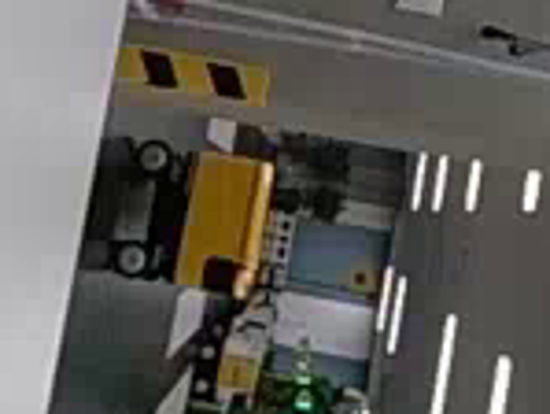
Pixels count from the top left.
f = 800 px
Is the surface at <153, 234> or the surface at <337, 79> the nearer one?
Of the two, the surface at <153, 234> and the surface at <337, 79>, the one nearest the camera is the surface at <337, 79>.
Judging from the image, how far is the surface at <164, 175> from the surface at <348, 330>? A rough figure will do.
The surface at <348, 330> lies at a distance from the surface at <164, 175> of about 8.6 meters.
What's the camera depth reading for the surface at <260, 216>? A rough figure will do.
The surface at <260, 216> sits 4.3 meters from the camera.
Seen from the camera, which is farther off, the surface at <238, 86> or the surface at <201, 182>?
Of the surface at <238, 86> and the surface at <201, 182>, the more remote from the camera is the surface at <201, 182>.
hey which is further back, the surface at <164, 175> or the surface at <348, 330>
Between the surface at <164, 175> and the surface at <348, 330>, the more distant from the lens is the surface at <348, 330>.
